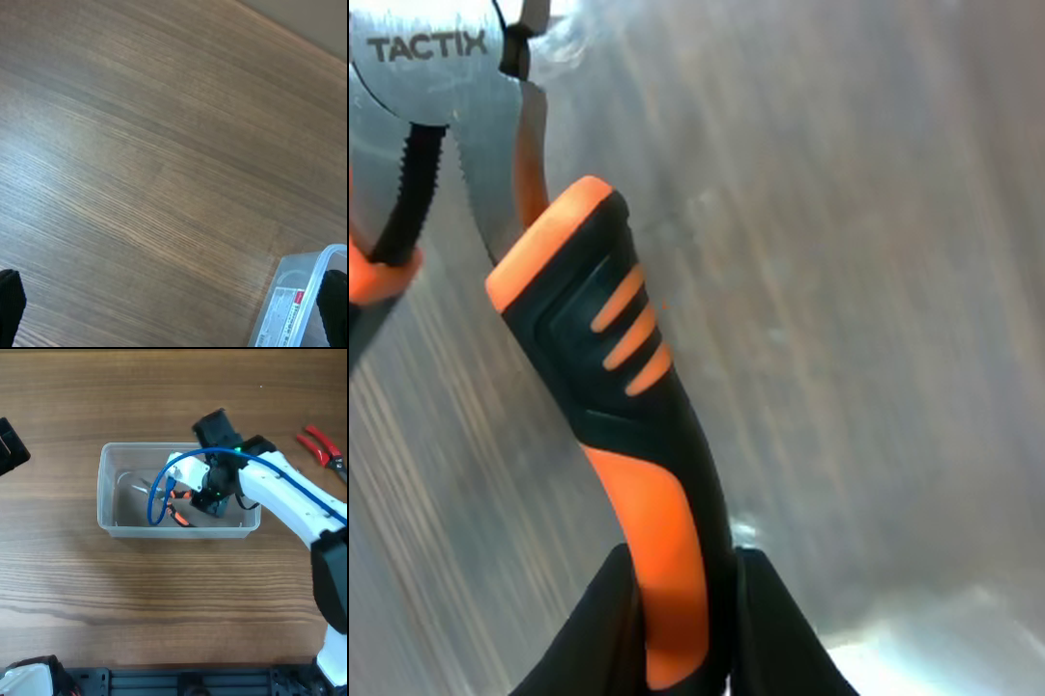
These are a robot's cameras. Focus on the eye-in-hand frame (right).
Q1. Camera-to-pliers @ column 626, row 445 range in millimeters? A rough figure will do.
A1. about 73 millimeters

Q2. Are the camera and the point at column 562, row 515 separated by more than 260 millimeters?
A2. no

Q3. What's the z-distance of the point at column 738, row 229 from the camera in millimeters? A rough figure will do.
A3. about 141 millimeters

Q4. depth of the point at column 908, row 544
Answer in millimeters. A rough figure will do.
A4. about 151 millimeters

Q5. Looking at this photo, would you say the point at column 763, row 580 is nearer to the camera than the point at column 949, row 577?
A5. yes

Q6. depth from camera for the point at column 1032, row 308
Answer in millimeters. A rough figure will do.
A6. about 145 millimeters

Q7. Say the depth of the point at column 616, row 74. Answer in millimeters. A rough figure will do.
A7. about 135 millimeters

Q8. The point at column 949, row 577 from the pliers @ column 626, row 445, distance in millimeters? A rough figure will do.
A8. about 115 millimeters

